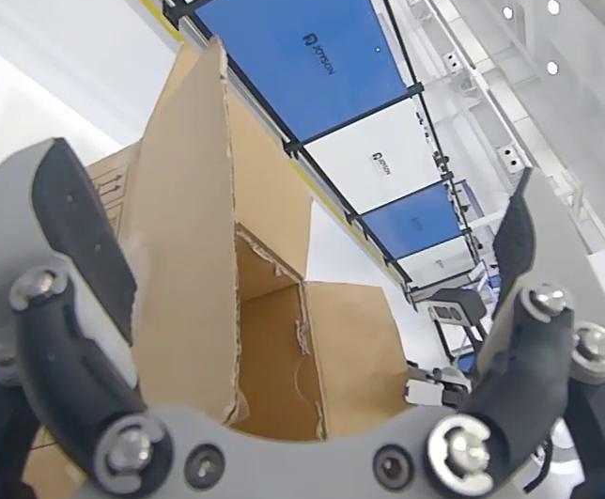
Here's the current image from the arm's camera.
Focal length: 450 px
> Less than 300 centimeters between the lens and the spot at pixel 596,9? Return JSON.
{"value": false}
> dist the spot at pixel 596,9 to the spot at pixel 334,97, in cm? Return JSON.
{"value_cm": 512.5}
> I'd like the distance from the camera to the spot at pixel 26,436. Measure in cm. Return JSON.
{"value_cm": 9.2}
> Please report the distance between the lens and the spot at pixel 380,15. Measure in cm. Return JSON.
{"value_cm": 248.1}
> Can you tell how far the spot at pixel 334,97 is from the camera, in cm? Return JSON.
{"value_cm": 300.8}
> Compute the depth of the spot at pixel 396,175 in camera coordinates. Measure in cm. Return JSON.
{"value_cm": 392.0}
